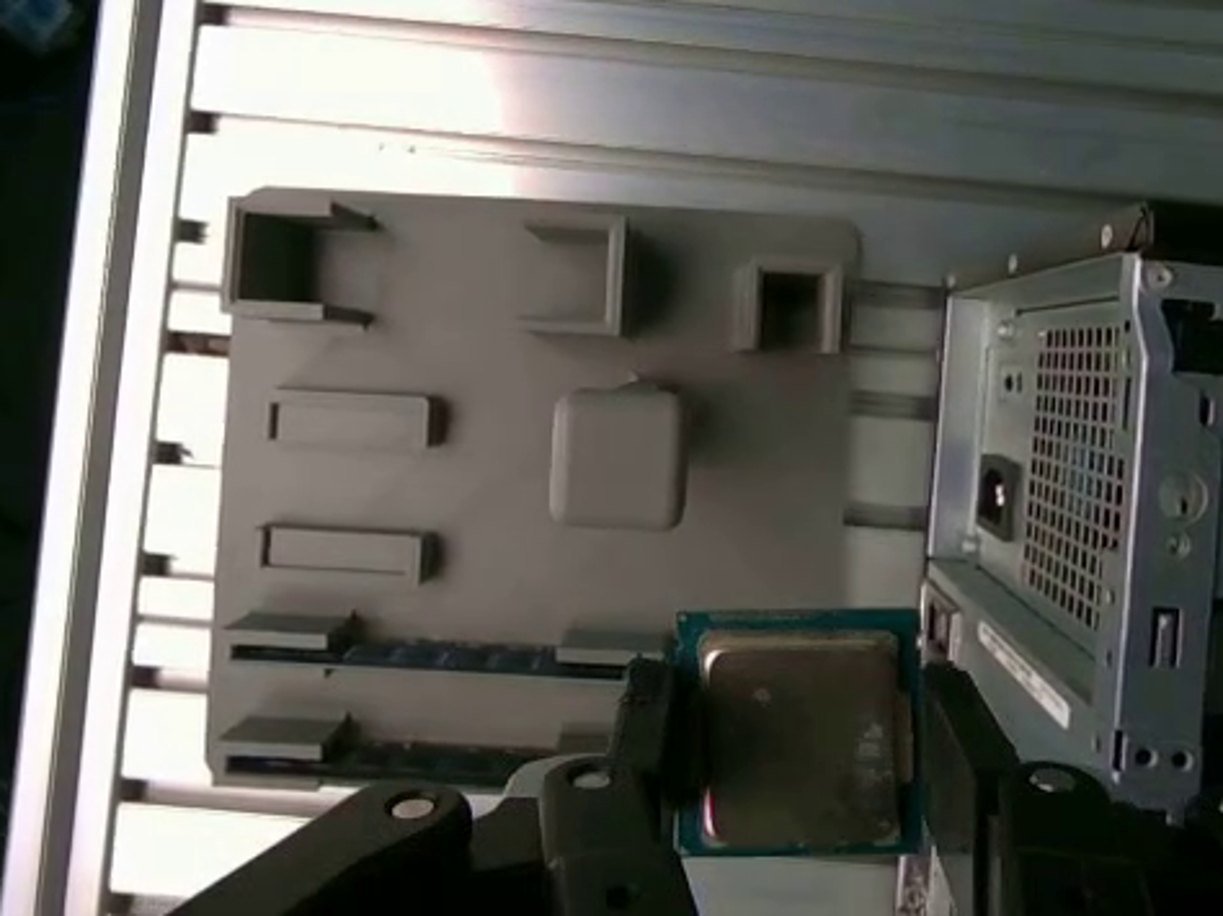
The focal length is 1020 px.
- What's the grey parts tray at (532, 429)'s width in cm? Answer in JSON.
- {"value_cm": 21.8}
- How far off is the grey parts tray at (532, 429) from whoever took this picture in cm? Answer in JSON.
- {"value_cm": 35.8}
